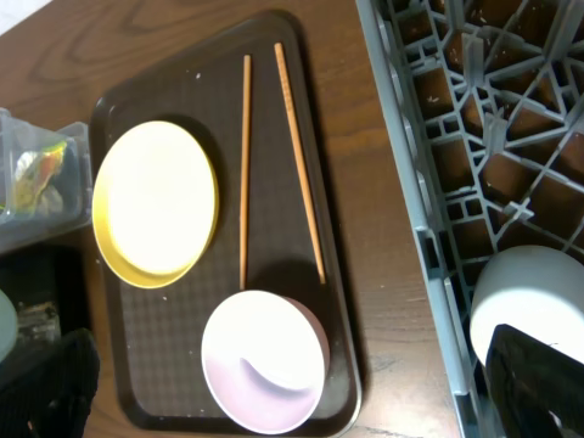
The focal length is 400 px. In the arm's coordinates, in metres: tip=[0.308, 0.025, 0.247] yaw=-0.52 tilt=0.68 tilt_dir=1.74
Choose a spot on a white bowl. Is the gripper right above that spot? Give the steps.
White bowl: at (265, 344)
Where the gripper would land: (428, 283)
Error right in the picture ≈ -0.150 m
Error up in the picture ≈ -0.066 m
Picture right, in the arm's axes = (cos(yaw), sin(yaw)) = (cos(-0.52), sin(-0.52)) = (0.868, -0.497)
Picture up, in the arm's axes = (-sin(yaw), cos(yaw)) = (0.497, 0.868)
Move = error right × picture right + error up × picture up = -0.150 × (0.868, -0.497) + (-0.066) × (0.497, 0.868) = (-0.163, 0.017) m
Target = tip + move = (0.308, 0.025) + (-0.163, 0.017) = (0.145, 0.042) m
Length of the move = √((-0.163)² + 0.017²) = 0.164 m
Lined up (within 0.02 m)? 0.164 ≥ 0.02, so no
